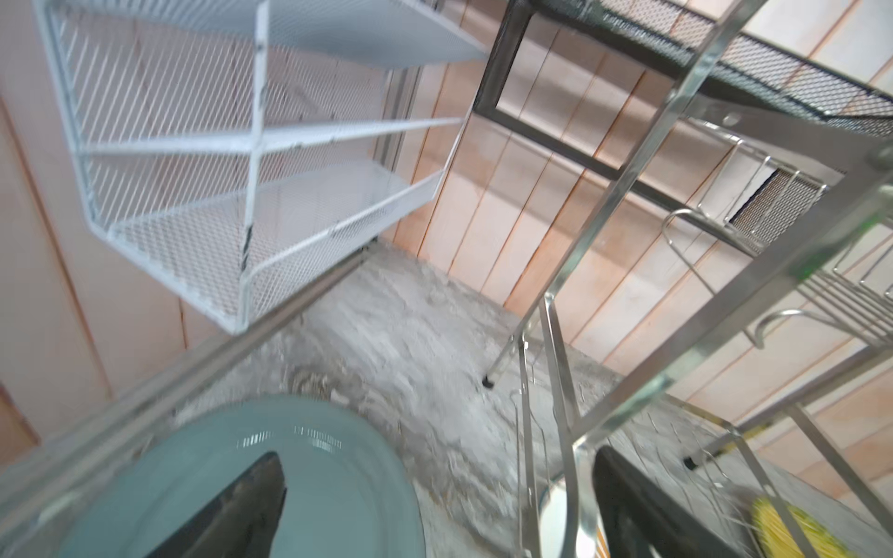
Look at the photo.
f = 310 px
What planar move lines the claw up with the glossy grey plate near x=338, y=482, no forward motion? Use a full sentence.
The in-plane displacement between the gripper axis and the glossy grey plate near x=338, y=482 amounts to 8.2 centimetres to the left and 16.5 centimetres down.
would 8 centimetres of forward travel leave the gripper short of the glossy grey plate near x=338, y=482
yes
